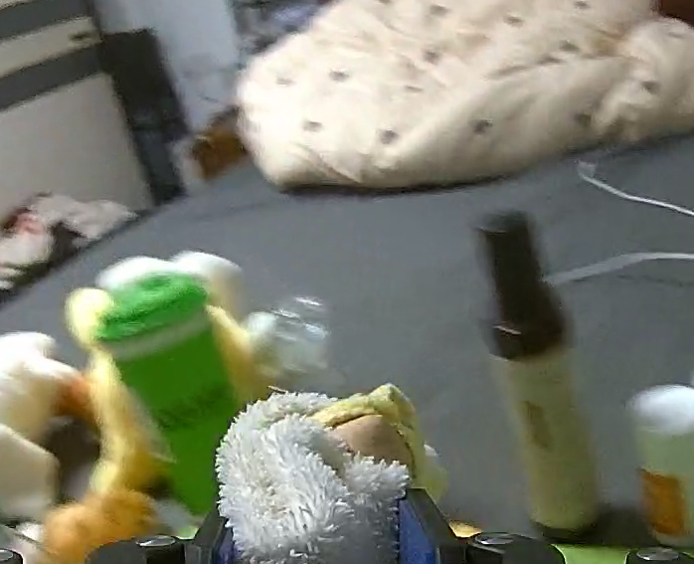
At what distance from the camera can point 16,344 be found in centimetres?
66.0

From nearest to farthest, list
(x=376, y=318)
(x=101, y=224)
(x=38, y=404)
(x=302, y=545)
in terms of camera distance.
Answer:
(x=302, y=545)
(x=38, y=404)
(x=376, y=318)
(x=101, y=224)

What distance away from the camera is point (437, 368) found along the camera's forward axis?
0.66 metres

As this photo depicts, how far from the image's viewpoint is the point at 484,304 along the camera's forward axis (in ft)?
2.48

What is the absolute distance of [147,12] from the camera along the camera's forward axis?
9.311ft

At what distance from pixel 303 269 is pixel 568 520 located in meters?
0.63

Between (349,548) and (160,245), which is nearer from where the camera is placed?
(349,548)

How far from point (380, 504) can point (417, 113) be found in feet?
3.67

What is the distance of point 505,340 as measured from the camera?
1.267 ft

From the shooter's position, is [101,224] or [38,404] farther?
[101,224]

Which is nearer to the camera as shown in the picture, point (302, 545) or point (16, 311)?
point (302, 545)

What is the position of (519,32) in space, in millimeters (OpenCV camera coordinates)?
(318, -460, 1292)

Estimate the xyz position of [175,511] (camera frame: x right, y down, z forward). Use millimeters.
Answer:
(-134, 180, 554)

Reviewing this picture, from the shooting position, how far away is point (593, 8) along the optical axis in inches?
49.30

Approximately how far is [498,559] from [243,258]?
1015mm

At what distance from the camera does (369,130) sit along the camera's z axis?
1.21m

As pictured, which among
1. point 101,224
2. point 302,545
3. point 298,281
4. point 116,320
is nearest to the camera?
point 302,545

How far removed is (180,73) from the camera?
289.4 cm

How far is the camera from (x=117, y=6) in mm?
2862

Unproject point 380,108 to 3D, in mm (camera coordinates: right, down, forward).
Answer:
(57, -292, 1233)

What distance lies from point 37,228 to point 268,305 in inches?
67.91

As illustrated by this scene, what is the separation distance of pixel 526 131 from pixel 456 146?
110 mm

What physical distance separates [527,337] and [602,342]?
0.894ft
